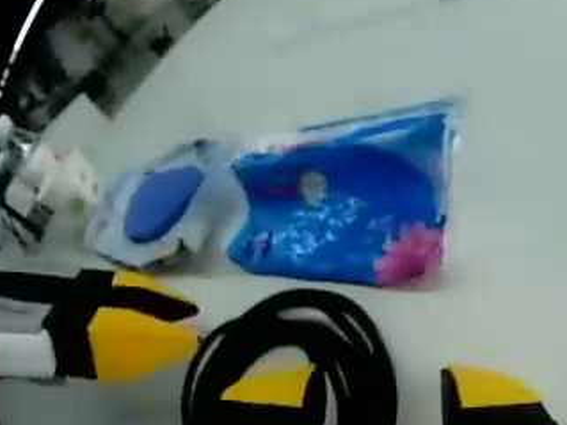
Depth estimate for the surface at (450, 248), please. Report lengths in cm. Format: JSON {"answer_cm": 14.6}
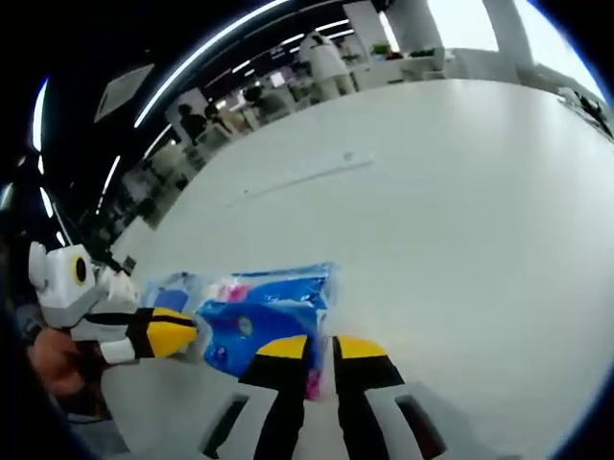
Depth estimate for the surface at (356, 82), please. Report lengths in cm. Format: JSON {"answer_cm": 210.8}
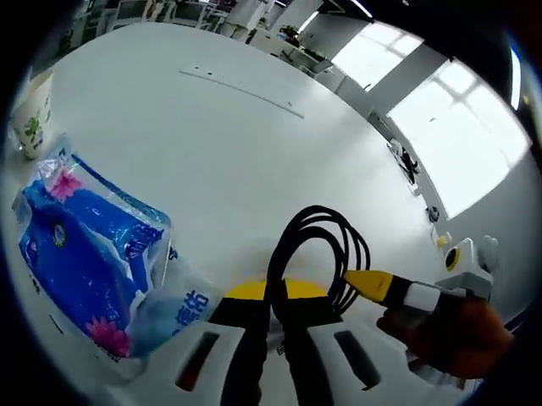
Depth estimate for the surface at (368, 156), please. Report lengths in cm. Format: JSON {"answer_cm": 53.5}
